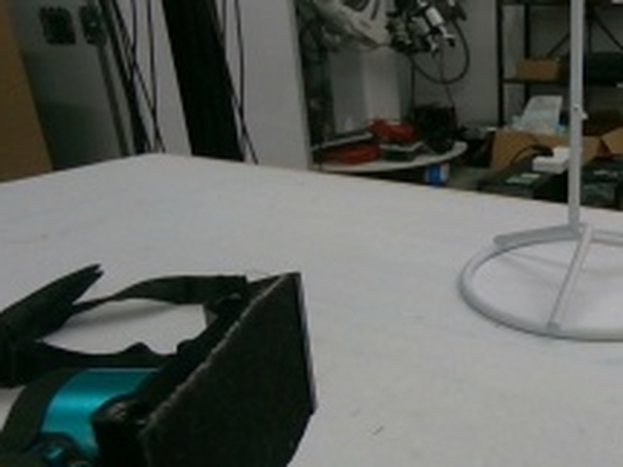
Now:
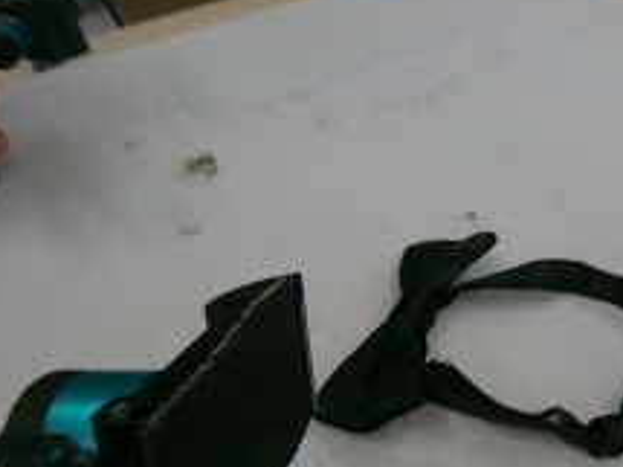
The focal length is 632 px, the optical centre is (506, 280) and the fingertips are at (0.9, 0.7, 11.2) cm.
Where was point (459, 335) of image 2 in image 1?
[66, 342]
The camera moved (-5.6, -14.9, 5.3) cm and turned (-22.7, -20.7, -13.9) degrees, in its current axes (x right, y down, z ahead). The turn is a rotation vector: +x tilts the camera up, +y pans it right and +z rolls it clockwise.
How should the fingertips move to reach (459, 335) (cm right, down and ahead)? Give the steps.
Match in image 1: (66, 342)
Lens distortion: small
Corrected for the turn = (66, 342) rotated by (22.7, 20.7, 13.9) degrees = (357, 22)
Parallax in y = 22 - 335 = -313 px
Pixels from centre = 22 - 280 = -258 px
Depth = (focal length * move down - pixels from centre * move ahead) / parallax = (632 * (-14.9) - (-258) * 5.3) / (-313) = (-9416.8 - (-1367.4)) / (-313) = -8049.4 / (-313) = 25.7 cm
Right of the camera = (x - centre x) * depth / focal length = (459 - 506) * 25.7 / 632 = -1.9 cm
Down from the camera = (y - centre y) * depth / focal length = (335 - 280) * 25.7 / 632 = 2.2 cm
From the fingertips = (right, down, depth) - fingertips = (-1.9, 2.2, 25.7) - (0.9, 0.7, 11.2) = (-2.8, 1.5, 14.5) cm
Is that point where the fingertips would close? no
